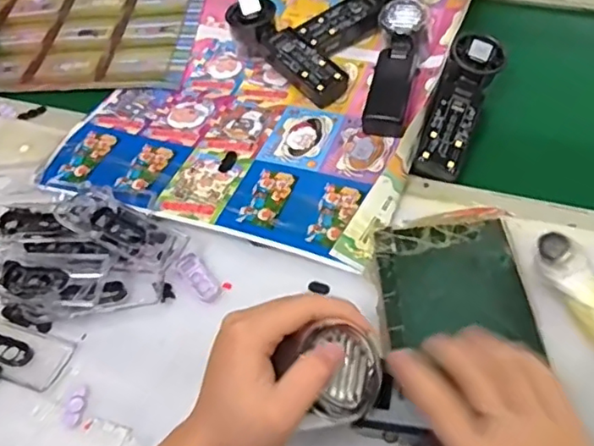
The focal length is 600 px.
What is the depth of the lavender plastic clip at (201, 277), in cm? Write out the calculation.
Opposite edges: (181, 256), (217, 297)
True size ≈ 4.6 cm
Apparent size = √((217 - 181)² + (297 - 256)²) = 55 px
Depth = focal length · true size / apparent size = 600 · 4.6 / 55 = 50.2 cm
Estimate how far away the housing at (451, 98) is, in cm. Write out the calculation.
Opposite edges: (485, 35), (428, 179)
True size ≈ 15.2 cm
Apparent size = √((485 - 428)² + (179 - 35)²) = 155 px
Depth = focal length · true size / apparent size = 600 · 15.2 / 155 = 58.8 cm
